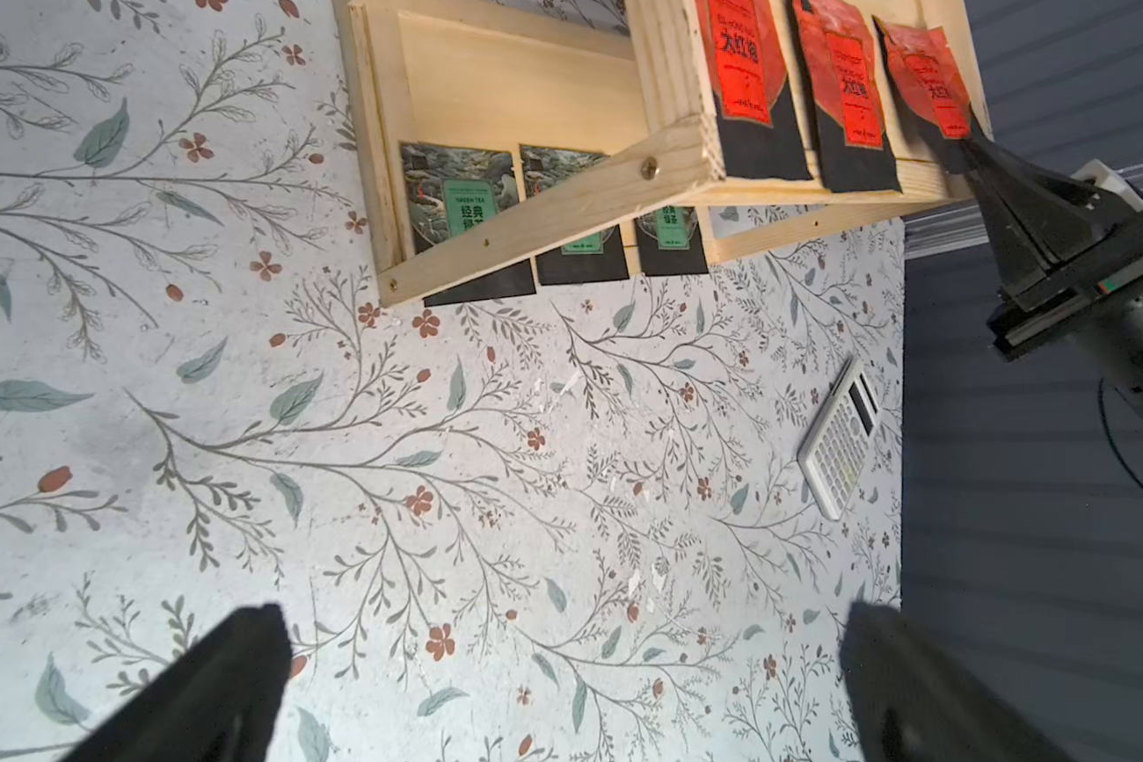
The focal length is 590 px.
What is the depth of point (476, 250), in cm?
26.2
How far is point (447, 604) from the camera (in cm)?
33.8
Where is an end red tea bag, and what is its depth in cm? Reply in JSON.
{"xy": [836, 39], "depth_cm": 26.3}
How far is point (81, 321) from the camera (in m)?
0.256
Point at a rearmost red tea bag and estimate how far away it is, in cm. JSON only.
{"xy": [930, 93], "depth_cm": 32.6}
